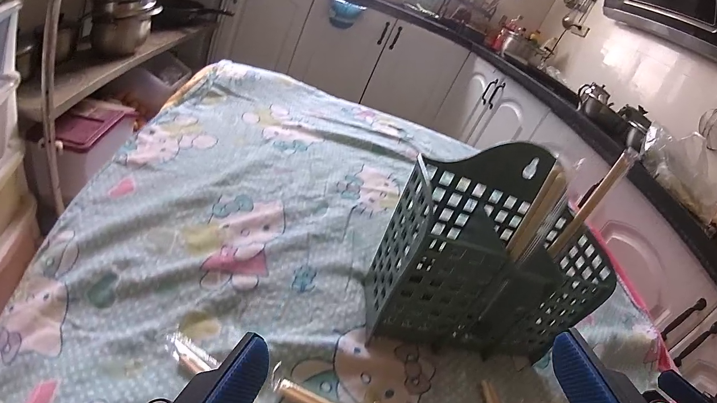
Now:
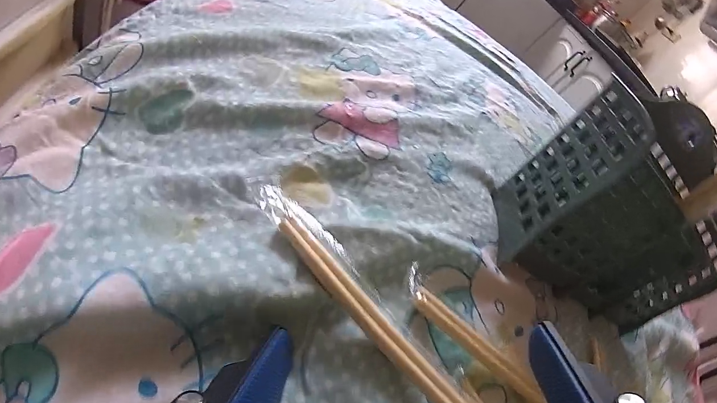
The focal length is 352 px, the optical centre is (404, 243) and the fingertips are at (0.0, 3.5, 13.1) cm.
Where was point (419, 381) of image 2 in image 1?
out of view
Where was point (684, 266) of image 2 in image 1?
[550, 294]
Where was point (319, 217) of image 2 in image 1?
[208, 347]
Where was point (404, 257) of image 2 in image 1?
[268, 362]
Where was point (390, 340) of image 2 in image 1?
out of view
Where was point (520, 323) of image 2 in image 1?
[389, 386]
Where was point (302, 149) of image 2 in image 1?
[193, 299]
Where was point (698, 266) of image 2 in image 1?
[569, 290]
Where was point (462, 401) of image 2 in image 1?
out of view
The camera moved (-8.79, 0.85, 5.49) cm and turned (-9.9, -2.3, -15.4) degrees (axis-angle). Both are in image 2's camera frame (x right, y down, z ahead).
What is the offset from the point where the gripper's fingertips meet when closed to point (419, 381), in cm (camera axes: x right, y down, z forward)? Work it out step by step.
Match in image 1: out of view, so can't triangulate
Depth by eye ≈ 12.5 cm
Right of the camera ≈ 0.6 cm
Down from the camera ≈ 5.2 cm
From the fingertips = (right, down, depth) - fingertips = (0.6, 5.2, 12.5) - (0.0, 3.5, 13.1) = (0.6, 1.7, -0.6) cm
If I closed now, would that point be between the fingertips? maybe
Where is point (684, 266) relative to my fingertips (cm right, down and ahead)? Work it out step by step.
Match in image 1: (550, 294)
Lens distortion: too large to triangulate
Depth by eye ≈ 18.9 cm
Right of the camera ≈ 19.7 cm
Down from the camera ≈ 1.6 cm
From the fingertips = (right, down, depth) - fingertips = (19.7, 1.6, 18.9) - (0.0, 3.5, 13.1) = (19.7, -1.9, 5.8) cm
If I closed now, would that point be between the fingertips? no
